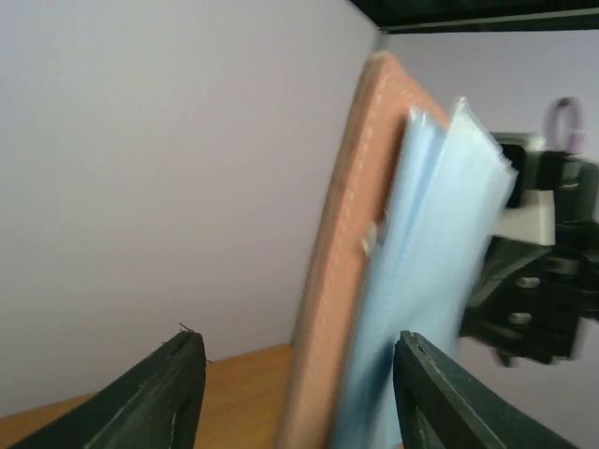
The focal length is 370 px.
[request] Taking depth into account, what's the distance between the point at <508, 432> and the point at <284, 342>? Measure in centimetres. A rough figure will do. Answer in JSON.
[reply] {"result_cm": 111}
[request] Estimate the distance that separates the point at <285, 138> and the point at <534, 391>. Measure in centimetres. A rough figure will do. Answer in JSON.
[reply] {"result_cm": 75}
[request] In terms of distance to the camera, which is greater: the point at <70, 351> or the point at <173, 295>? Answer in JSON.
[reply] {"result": "point at <173, 295>"}
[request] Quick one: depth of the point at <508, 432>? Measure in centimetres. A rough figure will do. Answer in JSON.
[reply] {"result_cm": 5}
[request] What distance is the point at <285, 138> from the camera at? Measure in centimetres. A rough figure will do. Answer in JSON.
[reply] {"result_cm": 88}
